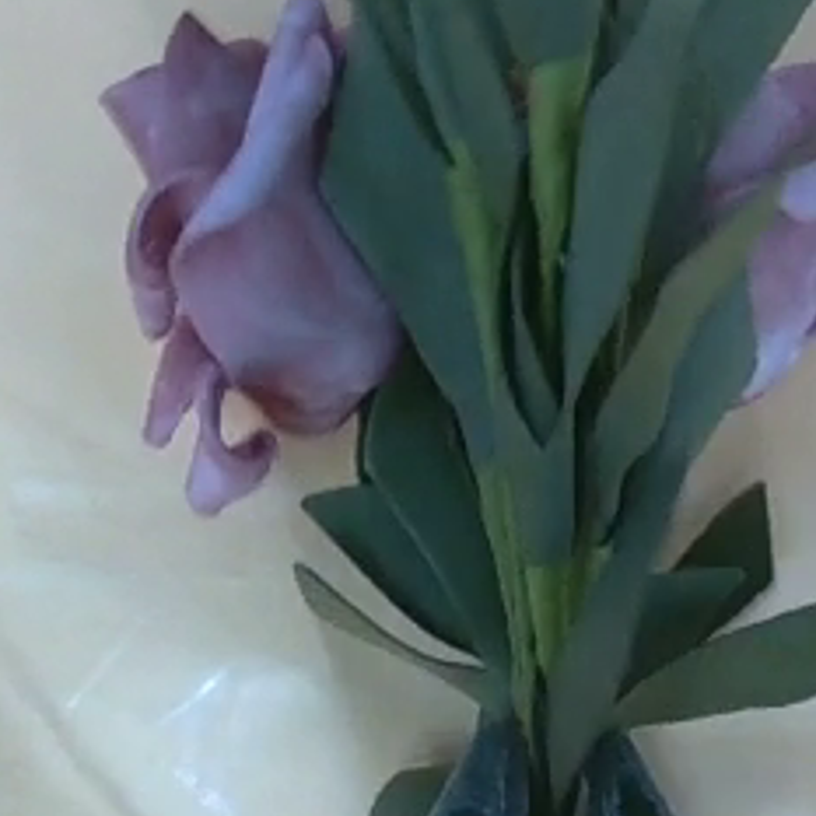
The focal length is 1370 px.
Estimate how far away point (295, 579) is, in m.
0.161
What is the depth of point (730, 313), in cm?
13.2
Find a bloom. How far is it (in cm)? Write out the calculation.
Location: (253, 288)
Endpoints: (193, 17), (282, 431)
Size in pixels = √((282 - 193)² + (431 - 17)²) = 423 px
Real size ≈ 4.3 cm
Depth = focal length × real size / size in pixels = 1370 × 4.3 / 423 = 13.9 cm
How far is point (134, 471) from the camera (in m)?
0.162
